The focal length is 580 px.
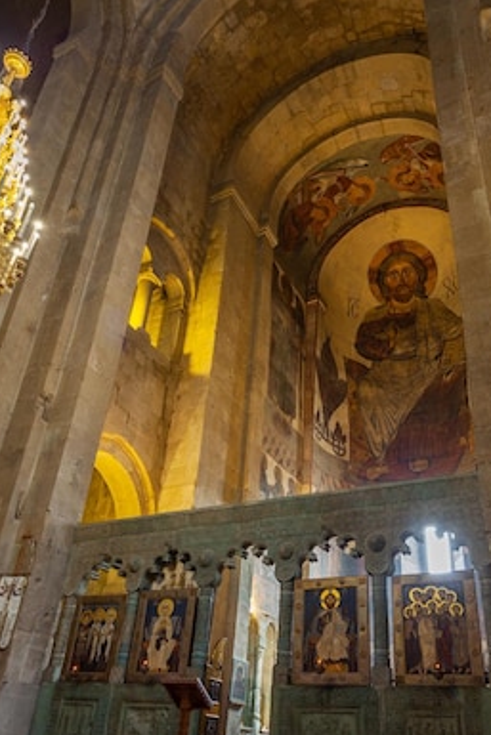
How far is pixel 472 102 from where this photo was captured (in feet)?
24.6

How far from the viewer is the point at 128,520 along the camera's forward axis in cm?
751

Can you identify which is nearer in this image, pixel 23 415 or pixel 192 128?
pixel 23 415

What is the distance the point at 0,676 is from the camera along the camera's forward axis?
6.36m

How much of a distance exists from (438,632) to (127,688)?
3.63 m

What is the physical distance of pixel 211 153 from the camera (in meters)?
15.6

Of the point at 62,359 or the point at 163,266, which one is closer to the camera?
the point at 62,359

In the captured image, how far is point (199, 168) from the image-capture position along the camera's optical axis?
1514cm

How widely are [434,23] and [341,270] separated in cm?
1042

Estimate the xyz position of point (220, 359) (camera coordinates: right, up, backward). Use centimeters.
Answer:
(-51, 11, -1250)

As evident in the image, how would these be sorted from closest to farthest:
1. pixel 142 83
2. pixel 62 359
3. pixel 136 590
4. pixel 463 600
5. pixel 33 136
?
1. pixel 463 600
2. pixel 136 590
3. pixel 62 359
4. pixel 33 136
5. pixel 142 83

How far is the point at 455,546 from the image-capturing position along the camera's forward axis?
5437mm

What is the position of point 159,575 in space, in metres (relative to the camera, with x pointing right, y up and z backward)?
(-1.10, -2.67, -7.21)

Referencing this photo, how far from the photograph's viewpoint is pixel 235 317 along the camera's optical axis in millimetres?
13660

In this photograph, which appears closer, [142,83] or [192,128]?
[142,83]

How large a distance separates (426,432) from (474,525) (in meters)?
12.1

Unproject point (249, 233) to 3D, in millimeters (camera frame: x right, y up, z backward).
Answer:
(130, 3361, -15549)

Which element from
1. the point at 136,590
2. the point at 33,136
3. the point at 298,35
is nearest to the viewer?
the point at 136,590

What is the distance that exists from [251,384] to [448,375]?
24.8 feet

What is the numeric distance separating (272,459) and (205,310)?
375 centimetres

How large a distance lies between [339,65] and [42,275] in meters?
9.76

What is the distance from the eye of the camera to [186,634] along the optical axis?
6.36m

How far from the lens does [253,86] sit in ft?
51.3
